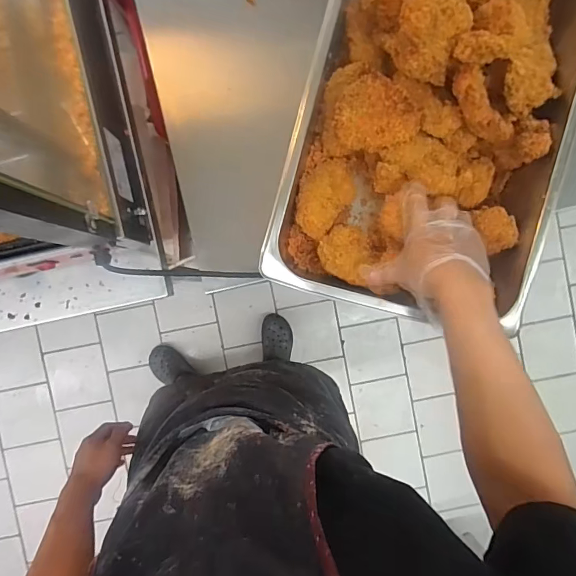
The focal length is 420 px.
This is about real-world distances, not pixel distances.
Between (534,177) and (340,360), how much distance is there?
3.131ft

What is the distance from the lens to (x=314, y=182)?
1.869 ft

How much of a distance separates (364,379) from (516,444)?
40.67 inches

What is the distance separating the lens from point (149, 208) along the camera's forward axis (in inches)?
23.46

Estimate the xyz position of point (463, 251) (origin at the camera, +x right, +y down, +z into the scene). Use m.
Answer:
(0.211, -0.043, 0.508)

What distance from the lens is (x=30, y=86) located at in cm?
40.9

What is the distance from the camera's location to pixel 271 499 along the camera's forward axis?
0.32 meters

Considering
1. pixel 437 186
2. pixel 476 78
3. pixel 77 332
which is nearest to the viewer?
pixel 476 78

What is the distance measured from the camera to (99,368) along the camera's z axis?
1.35 m

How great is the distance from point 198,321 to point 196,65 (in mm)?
911

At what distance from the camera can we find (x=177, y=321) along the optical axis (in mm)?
1361

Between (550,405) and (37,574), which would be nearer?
(37,574)

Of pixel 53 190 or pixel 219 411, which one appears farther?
pixel 219 411

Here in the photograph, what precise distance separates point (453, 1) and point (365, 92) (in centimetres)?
13.1

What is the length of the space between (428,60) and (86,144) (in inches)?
15.22

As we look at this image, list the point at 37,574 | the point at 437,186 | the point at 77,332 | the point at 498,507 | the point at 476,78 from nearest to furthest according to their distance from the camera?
the point at 498,507
the point at 37,574
the point at 476,78
the point at 437,186
the point at 77,332

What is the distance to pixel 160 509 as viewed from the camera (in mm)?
361

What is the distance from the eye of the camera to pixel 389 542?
0.30 meters

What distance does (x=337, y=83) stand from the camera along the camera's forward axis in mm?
553

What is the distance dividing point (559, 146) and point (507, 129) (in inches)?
2.48

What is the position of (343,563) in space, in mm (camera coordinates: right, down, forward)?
(39, 196, 292)

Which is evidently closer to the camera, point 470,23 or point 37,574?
point 37,574

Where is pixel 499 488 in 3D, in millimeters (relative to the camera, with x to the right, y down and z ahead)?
(190, 181, 375)
